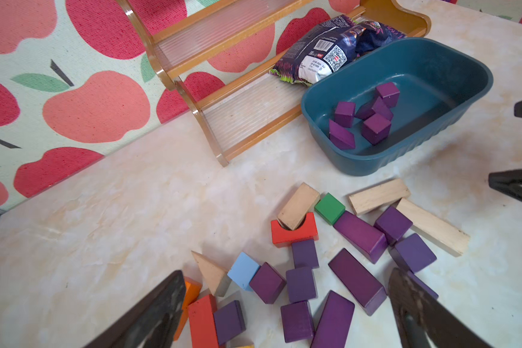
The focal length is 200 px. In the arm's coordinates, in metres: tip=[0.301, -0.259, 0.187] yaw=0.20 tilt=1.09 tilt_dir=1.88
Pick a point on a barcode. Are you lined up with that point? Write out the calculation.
Barcode: pixel (323, 45)
Going straight down, the gripper lands at: (311, 297)
Error right in the image ≈ 0.052 m
Error up in the image ≈ 0.352 m
Image right, in the arm's axes = (cos(yaw), sin(yaw)) = (cos(0.20), sin(0.20)) = (0.980, 0.199)
Image up, in the arm's axes = (-sin(yaw), cos(yaw)) = (-0.199, 0.980)
Move = error right * image right + error up * image up = 0.052 * (0.980, 0.199) + 0.352 * (-0.199, 0.980) = (-0.019, 0.355) m
New position = tip + move = (0.301, -0.259) + (-0.019, 0.355) = (0.282, 0.096) m
Length of the move = sqrt((-0.019)^2 + 0.355^2) = 0.356 m
Lined up (within 0.02 m)? 0.356 >= 0.02, so no
